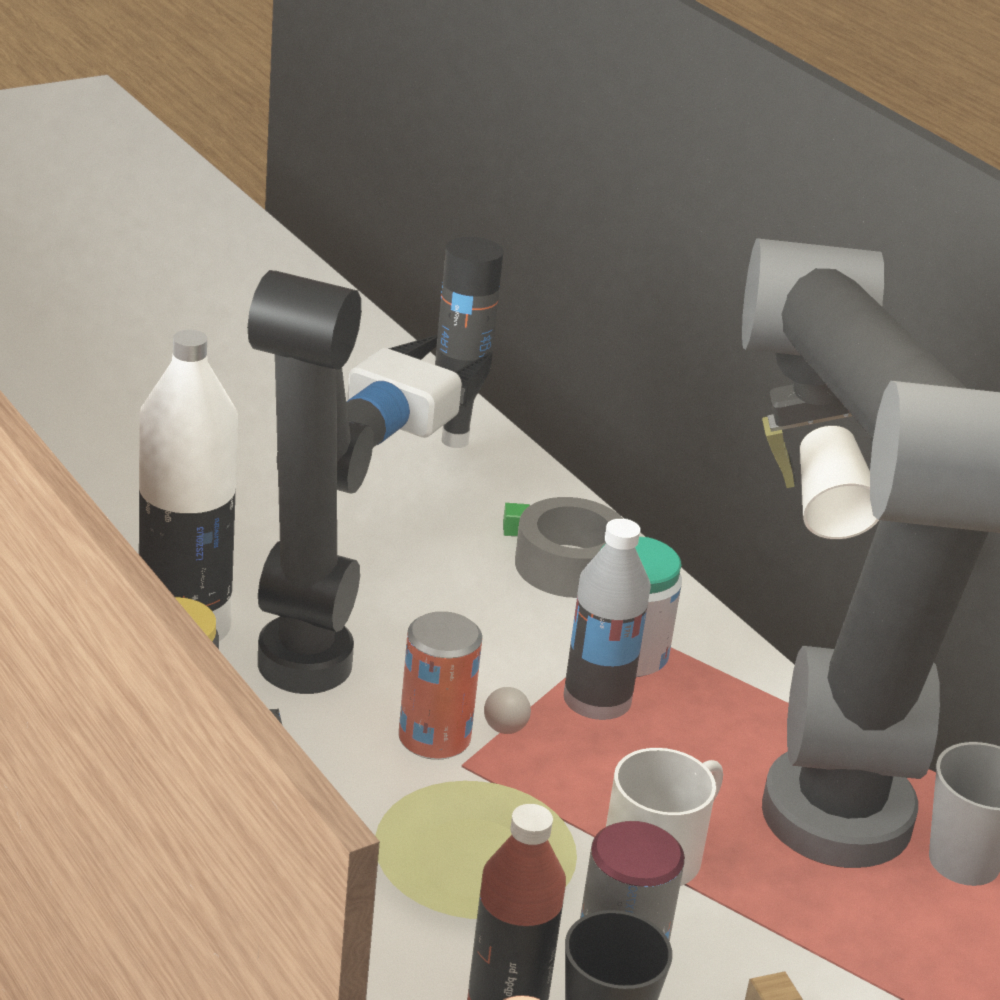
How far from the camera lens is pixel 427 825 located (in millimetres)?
1826

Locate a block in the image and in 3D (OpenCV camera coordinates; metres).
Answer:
(512,518), at (0.013, 0.019, 2.210)

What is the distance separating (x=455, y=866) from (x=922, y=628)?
1.446 ft

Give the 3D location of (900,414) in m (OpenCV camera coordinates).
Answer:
(0.283, -0.060, 1.508)

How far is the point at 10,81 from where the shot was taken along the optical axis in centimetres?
464.5

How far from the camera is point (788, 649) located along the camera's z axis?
2548 mm

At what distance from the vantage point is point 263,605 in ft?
6.369

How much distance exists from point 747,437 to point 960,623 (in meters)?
0.372

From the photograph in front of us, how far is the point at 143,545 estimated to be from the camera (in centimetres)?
196.7

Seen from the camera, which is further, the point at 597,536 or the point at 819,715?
the point at 597,536

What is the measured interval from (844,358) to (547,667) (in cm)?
48.5

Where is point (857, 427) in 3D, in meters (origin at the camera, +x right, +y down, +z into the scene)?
(0.393, -0.080, 2.349)

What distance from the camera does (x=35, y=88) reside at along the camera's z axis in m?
3.082

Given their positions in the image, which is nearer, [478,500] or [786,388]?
[786,388]

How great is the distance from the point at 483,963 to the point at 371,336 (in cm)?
109.6

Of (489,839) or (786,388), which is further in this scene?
(786,388)

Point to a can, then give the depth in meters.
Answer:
(439, 685), 1.859 meters

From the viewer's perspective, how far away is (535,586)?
2149mm

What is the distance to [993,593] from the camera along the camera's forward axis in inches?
87.76
